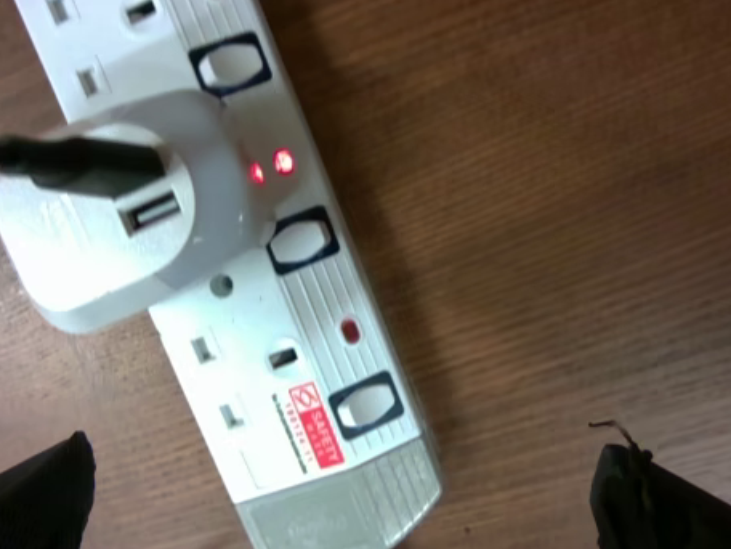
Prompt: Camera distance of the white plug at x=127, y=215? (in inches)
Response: roughly 4.8 in

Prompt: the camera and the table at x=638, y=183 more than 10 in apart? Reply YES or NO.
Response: NO

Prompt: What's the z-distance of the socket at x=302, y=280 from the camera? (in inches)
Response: roughly 6.1 in

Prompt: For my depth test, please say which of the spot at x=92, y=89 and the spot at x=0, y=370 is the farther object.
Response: the spot at x=0, y=370

